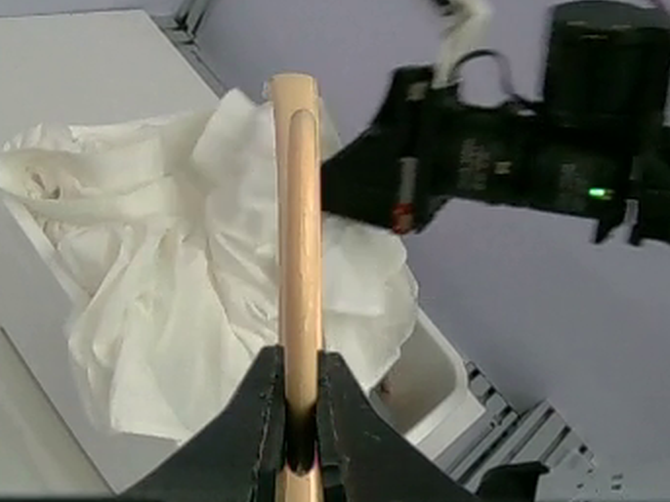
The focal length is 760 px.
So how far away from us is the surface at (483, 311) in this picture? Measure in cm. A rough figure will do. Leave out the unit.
98
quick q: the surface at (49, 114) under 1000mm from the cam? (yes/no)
yes
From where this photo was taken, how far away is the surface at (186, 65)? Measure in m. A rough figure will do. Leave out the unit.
1.03
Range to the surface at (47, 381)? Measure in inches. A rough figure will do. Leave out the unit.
24
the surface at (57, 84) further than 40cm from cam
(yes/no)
yes
